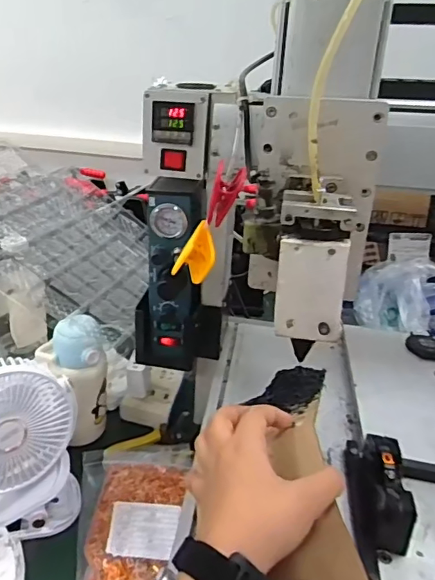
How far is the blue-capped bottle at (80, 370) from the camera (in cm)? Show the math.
Edge pixels: (58, 321), (102, 435)
Physical size ≈ 16.9 cm
Apparent size = √((102 − 58)² + (435 − 321)²) = 122 px
Focal length ≈ 500 px
Depth = focal length × physical size / apparent size = 500 × 16.9 / 122 = 69.3 cm
